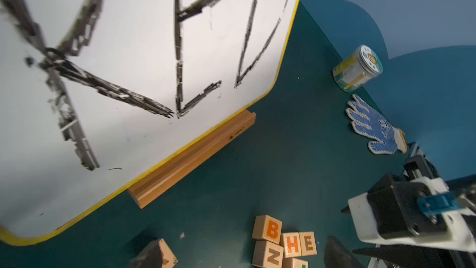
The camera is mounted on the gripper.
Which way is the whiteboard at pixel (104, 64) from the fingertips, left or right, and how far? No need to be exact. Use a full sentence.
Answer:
Relative to the jaws, the side-to-side position of the whiteboard at pixel (104, 64) is 86 millimetres left.
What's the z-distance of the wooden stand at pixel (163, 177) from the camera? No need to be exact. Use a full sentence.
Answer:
The photo places the wooden stand at pixel (163, 177) at a depth of 223 millimetres.
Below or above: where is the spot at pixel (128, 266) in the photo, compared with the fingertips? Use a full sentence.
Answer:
The spot at pixel (128, 266) appears below the fingertips in the photo.
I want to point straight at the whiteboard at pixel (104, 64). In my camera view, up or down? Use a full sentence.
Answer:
Aiming the end effector at the whiteboard at pixel (104, 64) requires, in the camera image, a move up.
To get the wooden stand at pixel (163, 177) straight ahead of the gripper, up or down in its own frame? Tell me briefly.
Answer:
It's down.
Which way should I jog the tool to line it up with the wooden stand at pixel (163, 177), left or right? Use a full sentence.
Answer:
Aligning the TCP with the wooden stand at pixel (163, 177) requires a shift to the left.
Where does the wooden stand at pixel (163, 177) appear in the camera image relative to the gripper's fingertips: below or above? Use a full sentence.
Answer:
The wooden stand at pixel (163, 177) appears above the gripper's fingertips in the camera image.
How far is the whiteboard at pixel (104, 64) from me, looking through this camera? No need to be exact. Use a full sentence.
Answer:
Measured from the camera, the whiteboard at pixel (104, 64) is 129 millimetres away.
